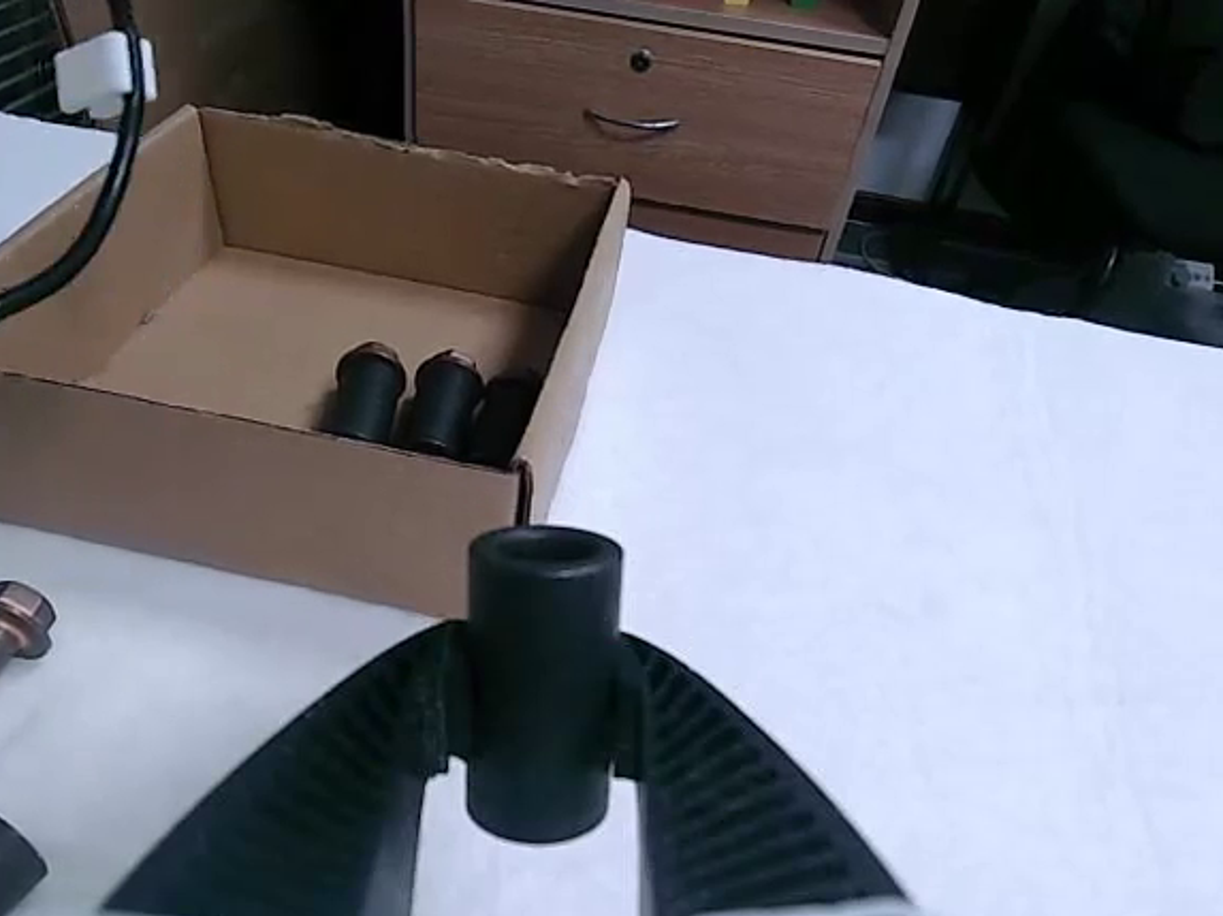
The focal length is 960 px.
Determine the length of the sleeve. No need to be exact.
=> Approximately 4cm.
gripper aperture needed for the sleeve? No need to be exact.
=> 2cm
